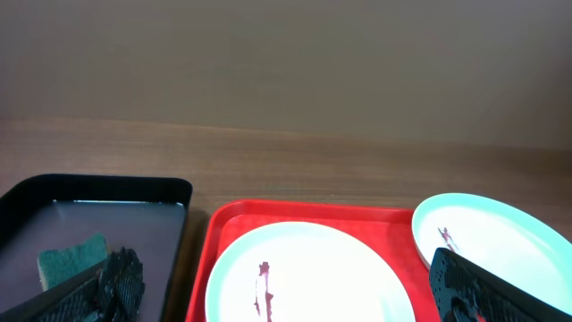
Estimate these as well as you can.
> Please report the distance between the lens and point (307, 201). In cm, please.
Point (307, 201) sits about 41.8 cm away.
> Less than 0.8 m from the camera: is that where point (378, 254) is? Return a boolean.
true
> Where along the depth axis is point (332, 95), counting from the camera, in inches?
23.8 in.
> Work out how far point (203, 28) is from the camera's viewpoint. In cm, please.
Depth: 51.3 cm.
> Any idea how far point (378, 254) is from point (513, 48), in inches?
Estimated: 21.9 in.
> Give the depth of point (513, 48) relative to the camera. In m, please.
It's about 0.592 m away.
